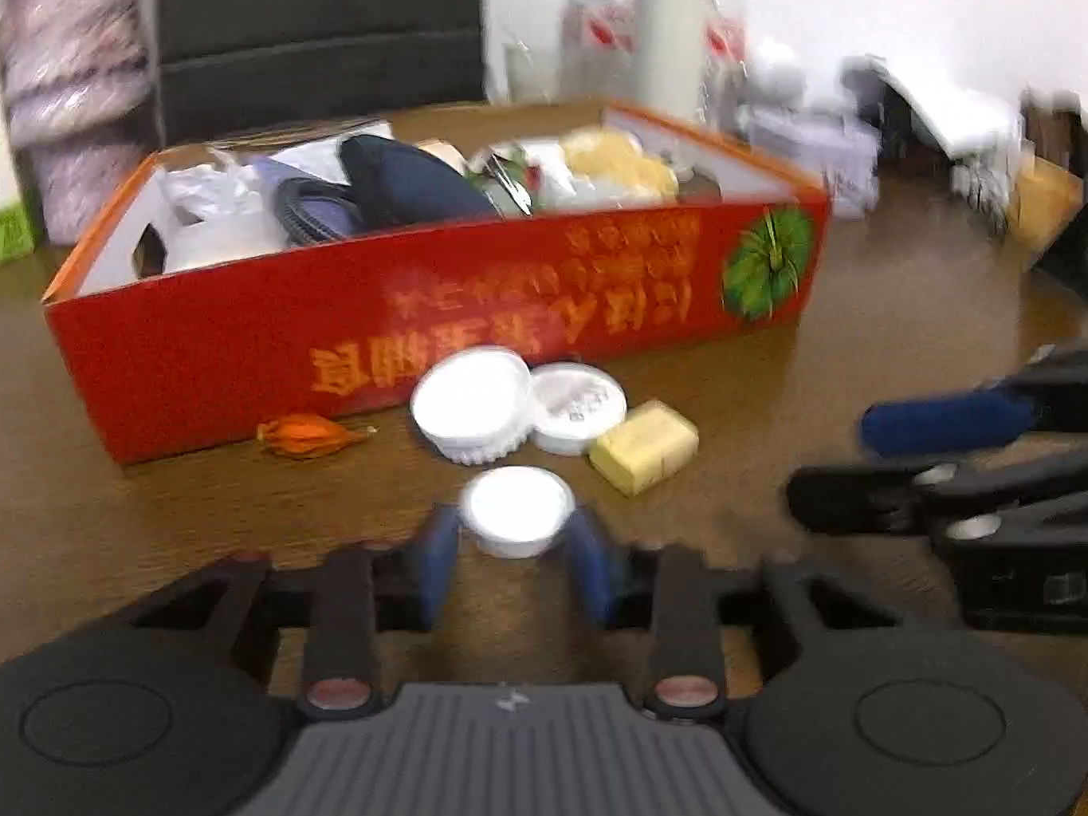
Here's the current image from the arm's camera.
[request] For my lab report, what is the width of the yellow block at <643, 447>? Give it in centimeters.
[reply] Around 2.4cm across.
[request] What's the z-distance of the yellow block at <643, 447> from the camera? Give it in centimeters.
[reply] It's roughly 18.7cm from the lens.
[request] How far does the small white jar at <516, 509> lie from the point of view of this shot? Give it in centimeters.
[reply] Roughly 16.8cm from the viewpoint.
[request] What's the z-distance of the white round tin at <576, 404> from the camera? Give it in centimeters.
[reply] That's 20.8cm.
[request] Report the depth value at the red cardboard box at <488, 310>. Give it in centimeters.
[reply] 20.7cm.
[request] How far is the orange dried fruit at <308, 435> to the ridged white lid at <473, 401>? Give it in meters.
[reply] It comes to 0.056m.
